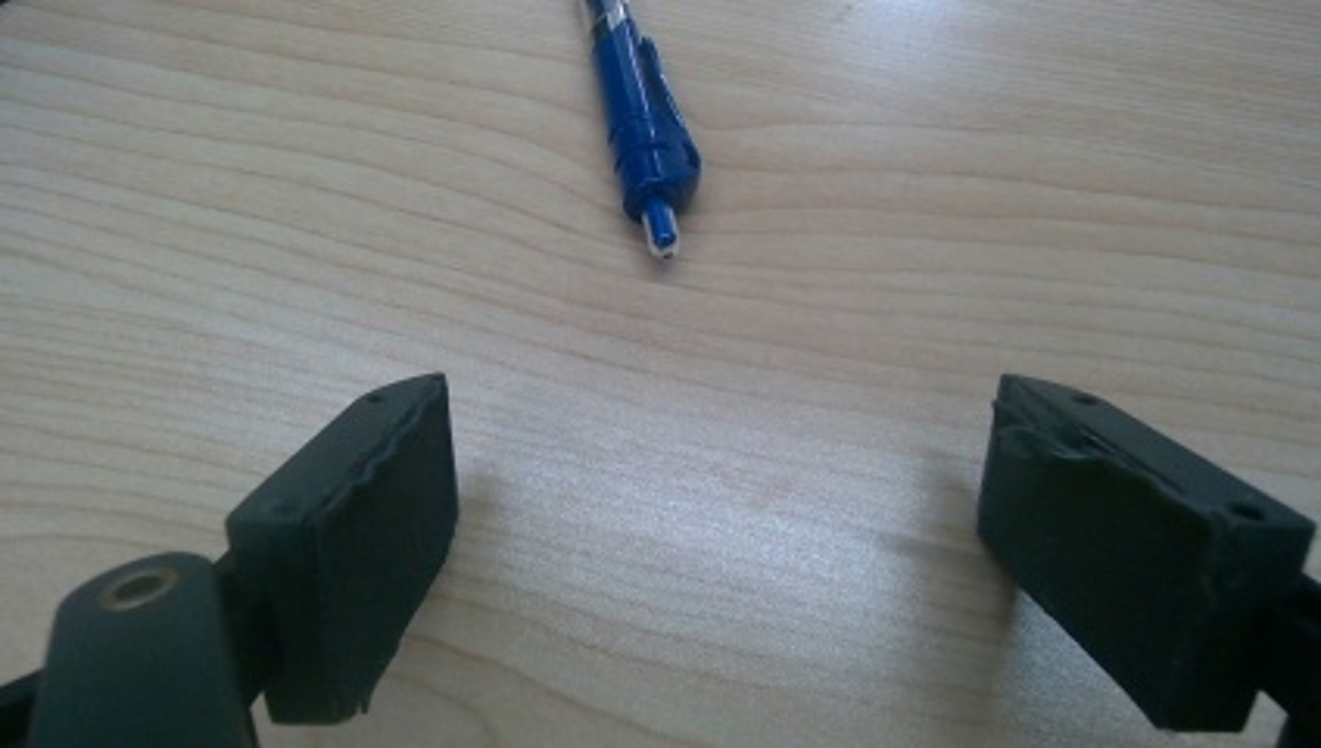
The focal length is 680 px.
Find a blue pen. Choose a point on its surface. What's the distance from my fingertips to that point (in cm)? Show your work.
Where the fingertips would meet: at (712, 412), depth: about 11.2 cm
Blue pen: at (643, 132), depth: about 13.0 cm
Forward = object depth - fingertip depth = 13.0 - 11.2 = 1.8 cm
Right of the fingertips: about -1.2 cm
Down from the fingertips: about -5.3 cm
Distance = sqrt(forward^2 + right^2 + down^2) = sqrt(1.8^2 + (-1.2)^2 + (-5.3)^2) = 5.7 cm
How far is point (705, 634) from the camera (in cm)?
9.6
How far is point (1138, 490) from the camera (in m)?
0.064
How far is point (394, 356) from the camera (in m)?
0.116
